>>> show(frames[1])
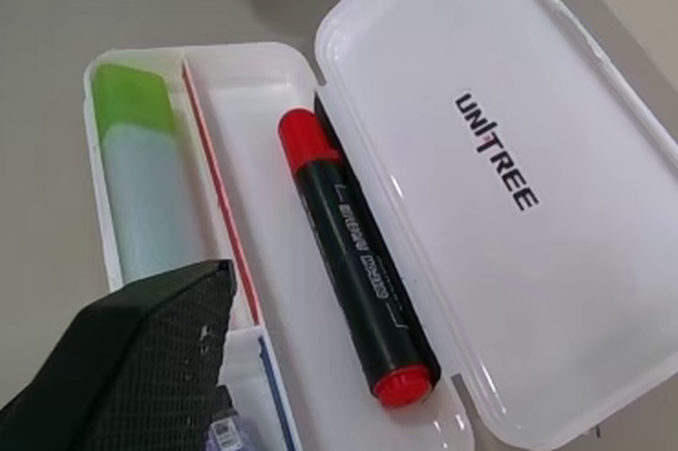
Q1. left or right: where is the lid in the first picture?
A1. Right

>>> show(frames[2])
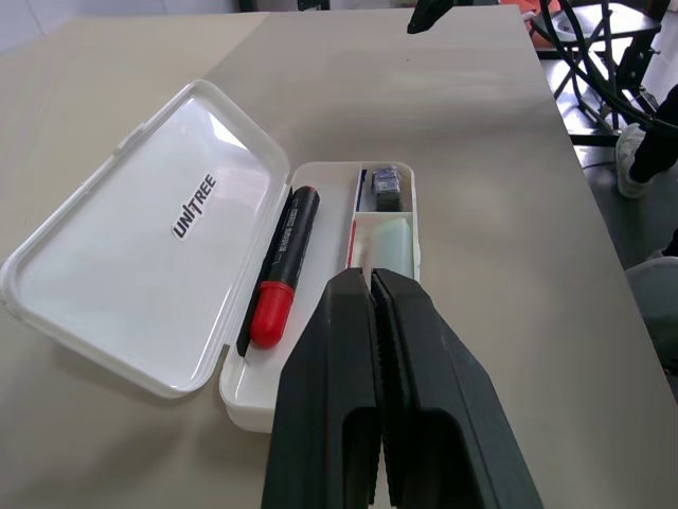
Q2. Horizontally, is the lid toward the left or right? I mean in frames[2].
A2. Left

